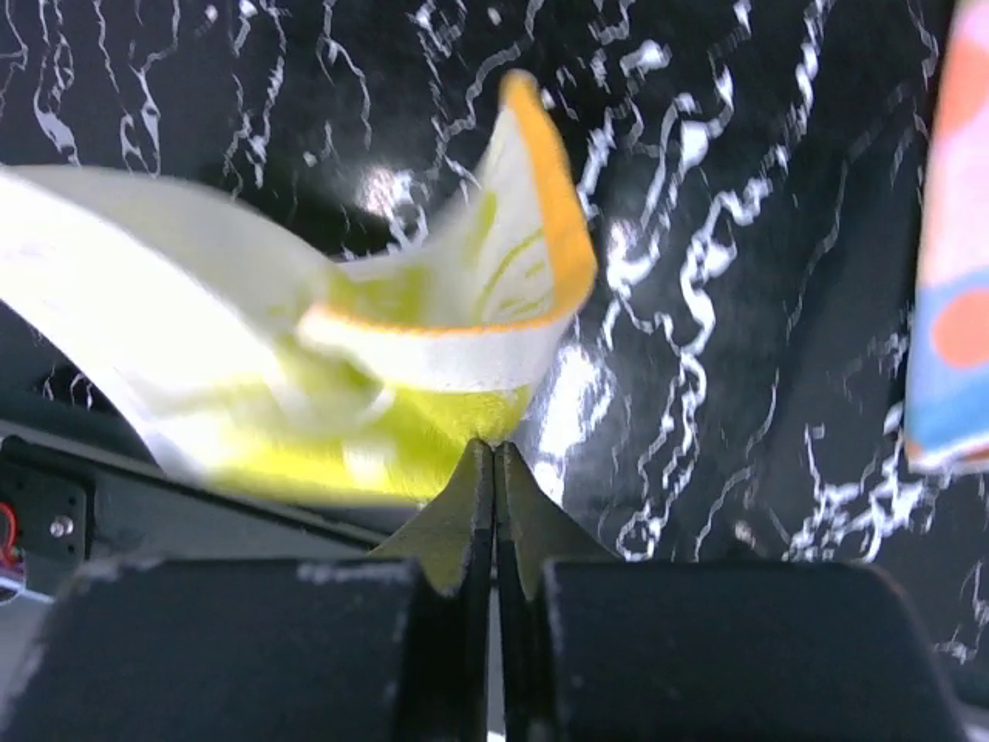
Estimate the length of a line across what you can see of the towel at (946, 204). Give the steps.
Actual size: about 21.4 cm
Edge pixels: (946, 53), (946, 470)
Size in the image = 470 - 53 = 417 px
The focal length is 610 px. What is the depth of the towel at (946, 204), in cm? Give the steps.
Distance = focal length * actual size / size in the image = 610 * 21.4 / 417 = 31.3 cm
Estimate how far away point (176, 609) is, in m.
0.032
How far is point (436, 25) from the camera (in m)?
0.313
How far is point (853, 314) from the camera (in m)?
0.327
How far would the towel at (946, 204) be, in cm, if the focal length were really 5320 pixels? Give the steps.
Distance = focal length * actual size / size in the image = 5320 * 21.4 / 417 = 273.0 cm
